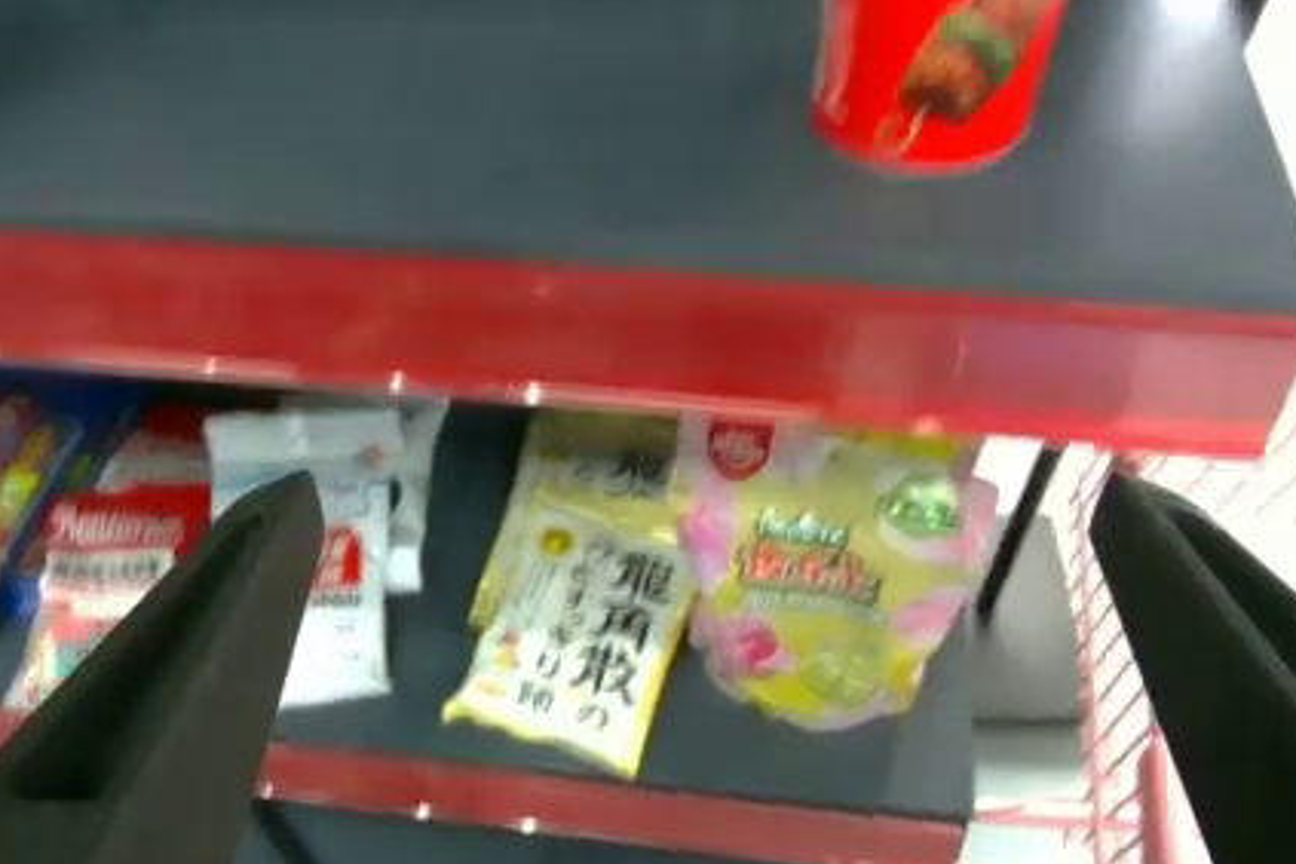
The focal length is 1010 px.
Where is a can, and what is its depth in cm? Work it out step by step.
Pixel: (929, 53)
Endpoints: (816, 81), (1040, 81)
Size in pixels = 1040 - 816 = 224 px
True size ≈ 6.0 cm
Distance = focal length × true size / size in pixels = 1010 × 6.0 / 224 = 27.1 cm
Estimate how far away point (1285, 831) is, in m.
0.087
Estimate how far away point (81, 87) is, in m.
0.350
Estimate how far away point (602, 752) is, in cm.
62.4
